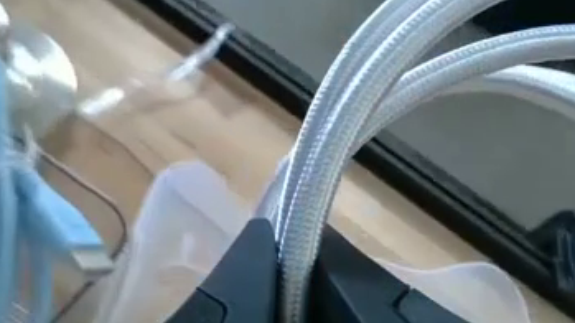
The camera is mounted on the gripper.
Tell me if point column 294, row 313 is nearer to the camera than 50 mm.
no
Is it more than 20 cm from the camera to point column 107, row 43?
yes
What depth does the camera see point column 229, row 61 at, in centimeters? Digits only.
44.1
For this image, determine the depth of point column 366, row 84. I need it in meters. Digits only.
0.089
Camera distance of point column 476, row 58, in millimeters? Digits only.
119
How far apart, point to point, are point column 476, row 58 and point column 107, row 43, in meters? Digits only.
0.355
